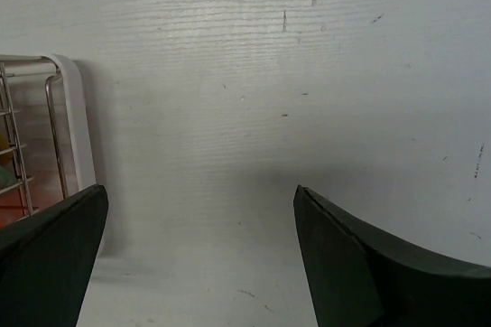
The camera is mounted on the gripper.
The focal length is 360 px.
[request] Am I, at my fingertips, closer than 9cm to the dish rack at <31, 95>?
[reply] no
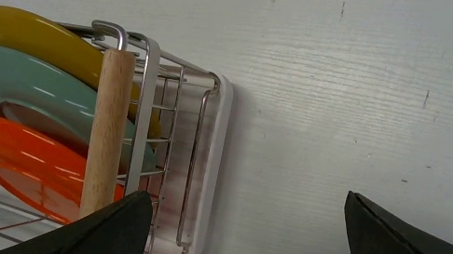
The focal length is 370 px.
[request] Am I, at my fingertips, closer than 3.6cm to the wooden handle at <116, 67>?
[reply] no
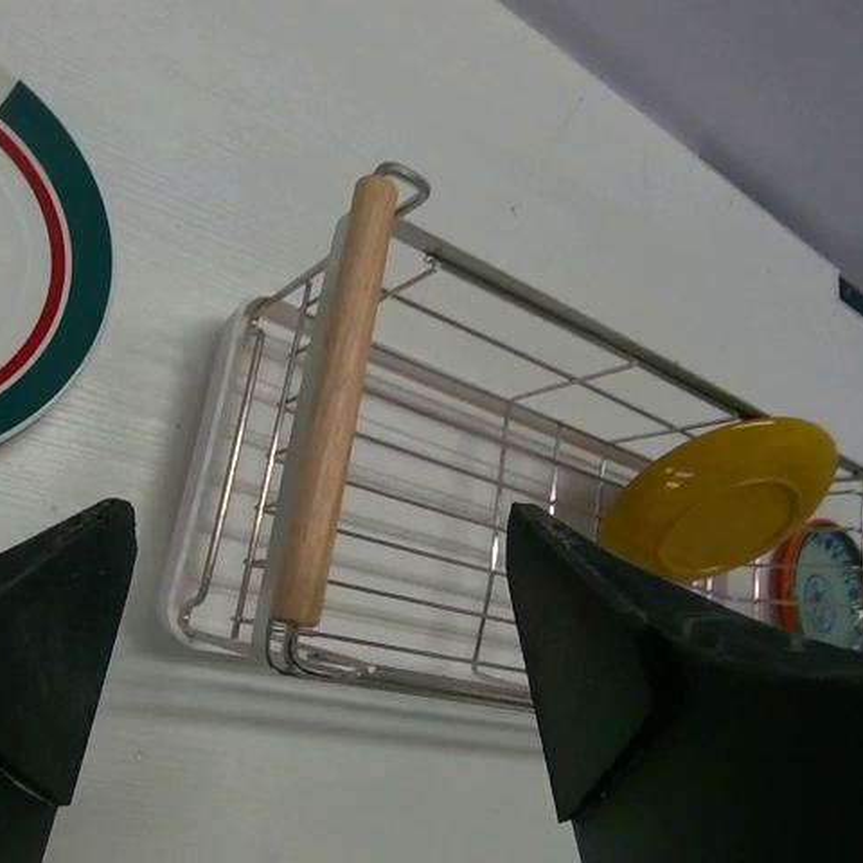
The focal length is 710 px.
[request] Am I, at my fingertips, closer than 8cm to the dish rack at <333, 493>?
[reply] yes
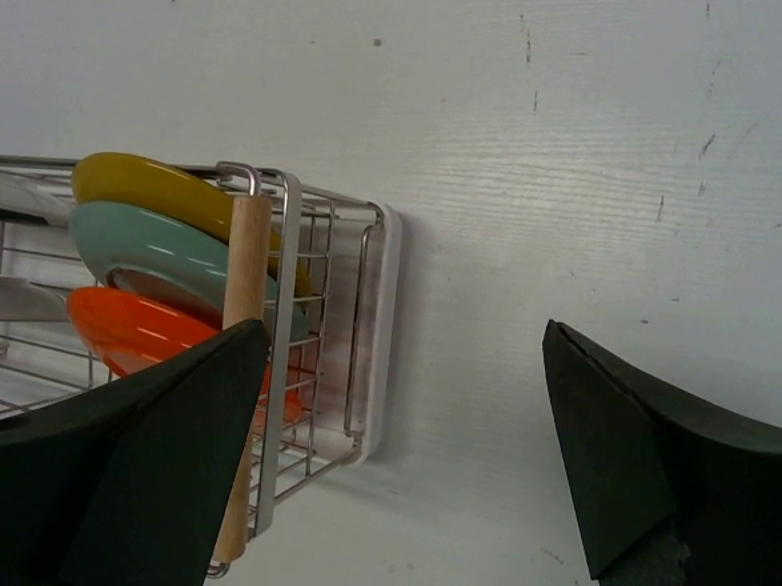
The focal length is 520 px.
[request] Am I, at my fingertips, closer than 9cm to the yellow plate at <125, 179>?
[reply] no
